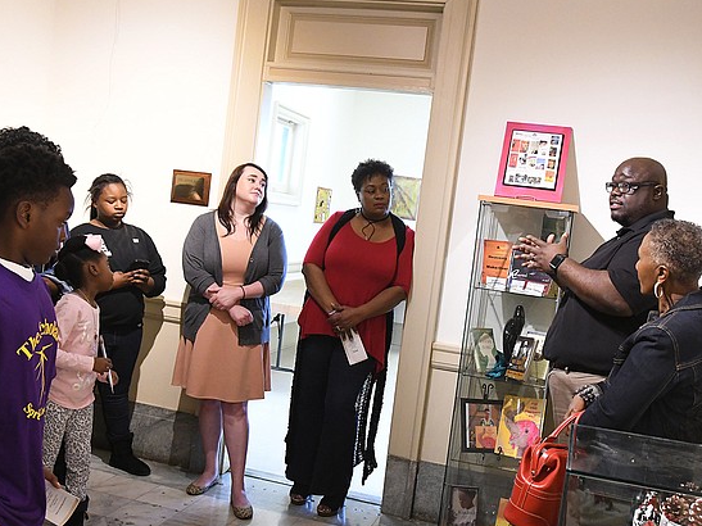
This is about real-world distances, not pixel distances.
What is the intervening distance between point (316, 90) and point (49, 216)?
667cm

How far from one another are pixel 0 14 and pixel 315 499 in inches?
123

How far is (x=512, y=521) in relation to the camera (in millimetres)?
2420

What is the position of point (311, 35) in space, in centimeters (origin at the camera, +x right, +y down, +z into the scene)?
(-22, -125, 452)

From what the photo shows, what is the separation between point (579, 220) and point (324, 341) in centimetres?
140

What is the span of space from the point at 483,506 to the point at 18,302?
8.81 feet

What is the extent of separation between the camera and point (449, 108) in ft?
13.6

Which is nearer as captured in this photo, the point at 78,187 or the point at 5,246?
the point at 5,246

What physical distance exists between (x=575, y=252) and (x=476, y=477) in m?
1.19

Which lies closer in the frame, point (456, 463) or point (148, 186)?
point (456, 463)

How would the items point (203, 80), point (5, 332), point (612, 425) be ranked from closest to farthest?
point (5, 332), point (612, 425), point (203, 80)

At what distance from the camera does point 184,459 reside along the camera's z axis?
4657 mm

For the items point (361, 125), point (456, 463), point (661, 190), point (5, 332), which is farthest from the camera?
point (361, 125)

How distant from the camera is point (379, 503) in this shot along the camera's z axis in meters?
4.42

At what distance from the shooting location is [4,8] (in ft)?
14.8

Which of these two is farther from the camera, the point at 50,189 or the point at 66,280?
the point at 66,280

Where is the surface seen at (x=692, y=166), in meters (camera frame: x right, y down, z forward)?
(1.61, -0.46, 3.84)

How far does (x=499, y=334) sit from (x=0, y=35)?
10.2 ft

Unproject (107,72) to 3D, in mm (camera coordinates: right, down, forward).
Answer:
(-1420, -1109, 4828)

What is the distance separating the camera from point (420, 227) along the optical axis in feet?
13.8

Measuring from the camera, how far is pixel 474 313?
3.91 m

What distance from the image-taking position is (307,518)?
13.4 feet

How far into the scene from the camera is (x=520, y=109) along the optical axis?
4.07m
